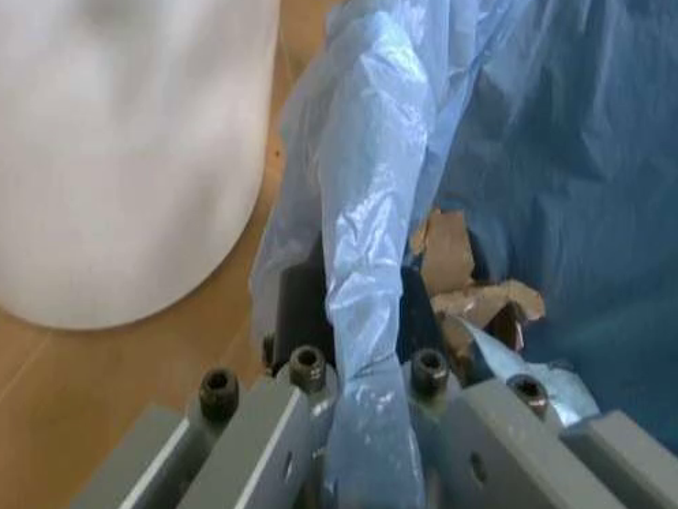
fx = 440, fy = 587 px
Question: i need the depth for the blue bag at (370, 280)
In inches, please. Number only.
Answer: 3.9

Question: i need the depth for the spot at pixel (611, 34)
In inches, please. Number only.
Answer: 7.4

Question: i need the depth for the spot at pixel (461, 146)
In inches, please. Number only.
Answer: 9.2

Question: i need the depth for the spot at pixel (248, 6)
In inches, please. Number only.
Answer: 11.3

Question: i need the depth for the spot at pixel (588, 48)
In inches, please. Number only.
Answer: 7.6

